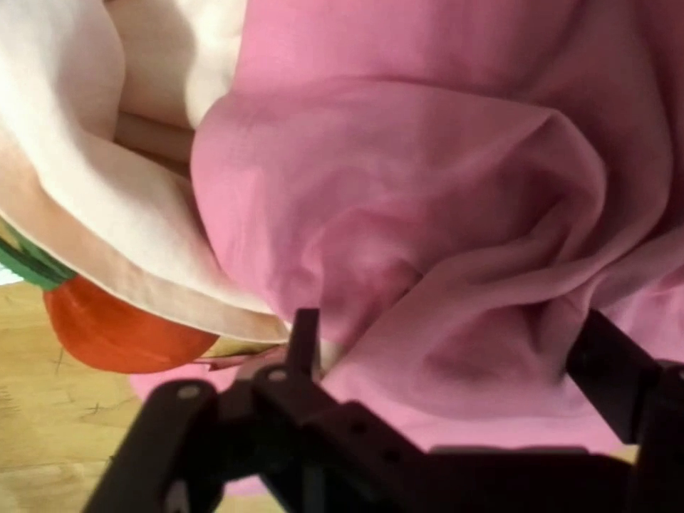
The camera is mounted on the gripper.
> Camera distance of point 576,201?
About 15.8 centimetres.
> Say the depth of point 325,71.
About 17.1 centimetres.
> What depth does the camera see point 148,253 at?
About 18.0 centimetres.
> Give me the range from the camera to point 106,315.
About 20.0 centimetres.
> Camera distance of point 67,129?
About 14.7 centimetres.
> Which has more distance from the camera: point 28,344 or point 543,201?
Point 28,344.
